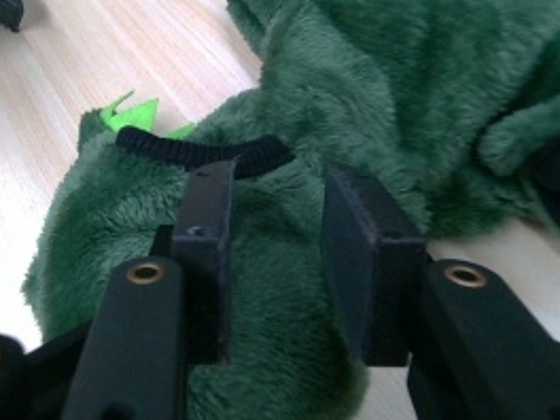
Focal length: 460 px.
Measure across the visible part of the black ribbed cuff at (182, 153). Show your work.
Actual span ~ 4.4 cm
Edges: (125, 150), (288, 160)
Apparent span = sqrt((288 - 125)**2 + (160 - 150)**2) = 163 px
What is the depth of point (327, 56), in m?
0.137
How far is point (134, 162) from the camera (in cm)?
11.9
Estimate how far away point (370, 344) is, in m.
0.074
